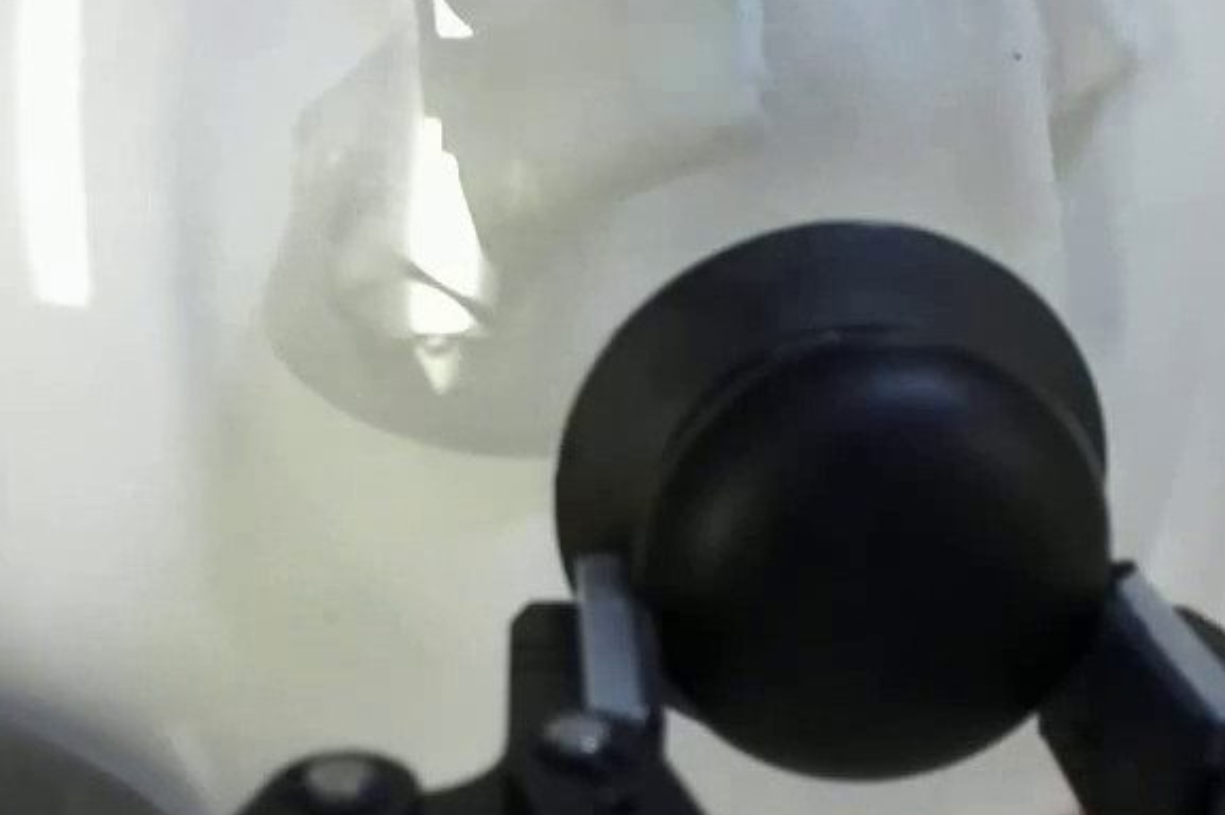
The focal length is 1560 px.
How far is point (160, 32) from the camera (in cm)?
31.7
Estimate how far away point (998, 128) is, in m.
0.32
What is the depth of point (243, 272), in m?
0.33
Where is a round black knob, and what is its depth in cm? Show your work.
Pixel: (867, 557)
Edge pixels: (686, 273), (1021, 722)
Size in the image = sqrt((1021 - 686)^2 + (722 - 273)^2) = 560 px
Physical size ≈ 5.8 cm
Depth = focal length * physical size / size in the image = 1560 * 5.8 / 560 = 16.2 cm
